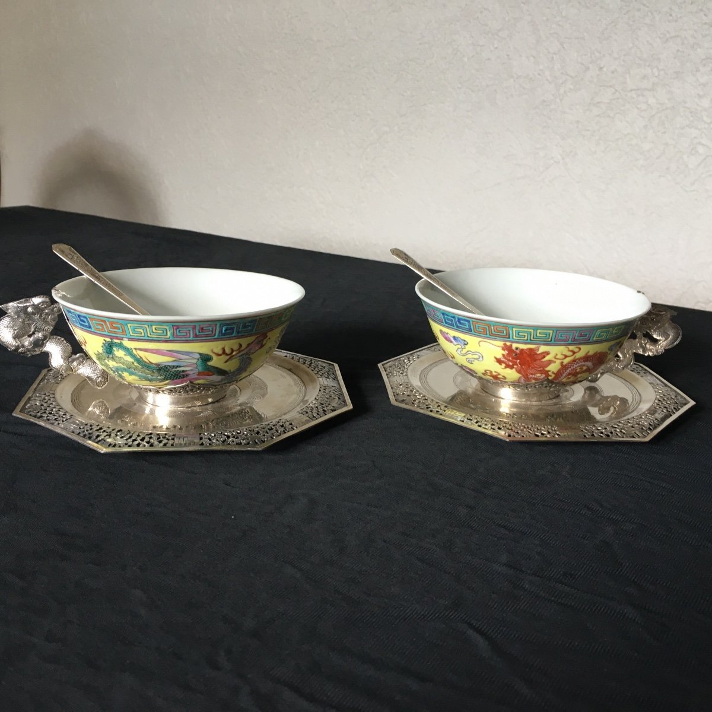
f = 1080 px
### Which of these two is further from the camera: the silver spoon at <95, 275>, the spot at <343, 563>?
silver spoon at <95, 275>

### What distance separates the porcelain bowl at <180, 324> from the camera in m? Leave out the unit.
0.473

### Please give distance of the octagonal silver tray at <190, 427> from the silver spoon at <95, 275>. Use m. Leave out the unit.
0.091

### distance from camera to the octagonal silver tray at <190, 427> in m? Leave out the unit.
0.496

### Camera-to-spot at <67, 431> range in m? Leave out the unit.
0.487

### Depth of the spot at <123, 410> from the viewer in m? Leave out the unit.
0.512

